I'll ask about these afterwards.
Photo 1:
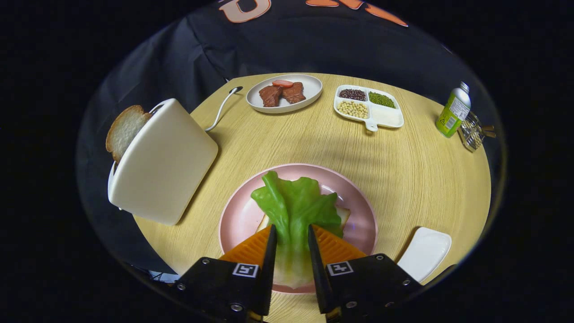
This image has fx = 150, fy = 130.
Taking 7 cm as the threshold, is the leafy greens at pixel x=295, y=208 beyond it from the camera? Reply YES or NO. YES
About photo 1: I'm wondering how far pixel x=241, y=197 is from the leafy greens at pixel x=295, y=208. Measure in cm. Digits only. 9
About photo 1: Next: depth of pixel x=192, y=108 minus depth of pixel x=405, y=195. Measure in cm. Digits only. 55
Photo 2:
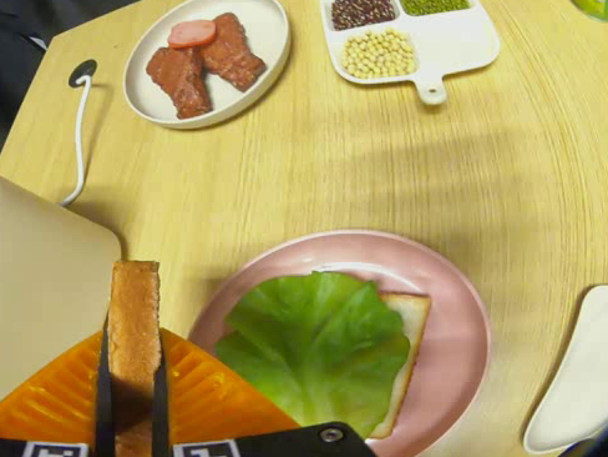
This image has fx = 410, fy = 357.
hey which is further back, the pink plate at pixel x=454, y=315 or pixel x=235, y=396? pink plate at pixel x=454, y=315
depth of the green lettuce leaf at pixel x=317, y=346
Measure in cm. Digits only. 26
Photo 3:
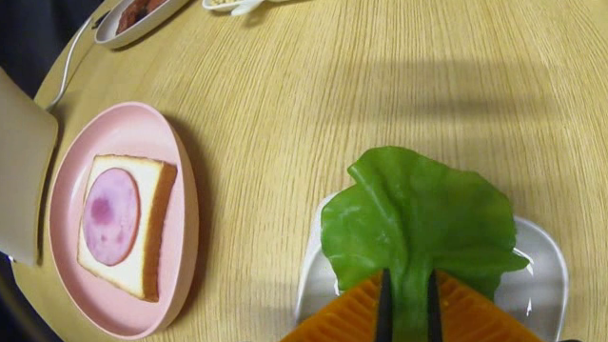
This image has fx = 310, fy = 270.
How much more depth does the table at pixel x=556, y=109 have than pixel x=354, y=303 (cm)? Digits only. 4
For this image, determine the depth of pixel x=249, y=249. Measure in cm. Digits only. 19
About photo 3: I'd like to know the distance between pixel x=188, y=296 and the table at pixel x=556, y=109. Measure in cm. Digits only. 30
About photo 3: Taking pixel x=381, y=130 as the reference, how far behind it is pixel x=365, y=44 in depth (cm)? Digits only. 3
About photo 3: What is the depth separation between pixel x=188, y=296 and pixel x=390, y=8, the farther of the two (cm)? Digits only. 4
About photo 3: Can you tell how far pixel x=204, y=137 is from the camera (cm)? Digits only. 24
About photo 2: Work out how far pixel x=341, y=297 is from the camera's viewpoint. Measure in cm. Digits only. 27
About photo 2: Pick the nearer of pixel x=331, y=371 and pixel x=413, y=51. pixel x=331, y=371
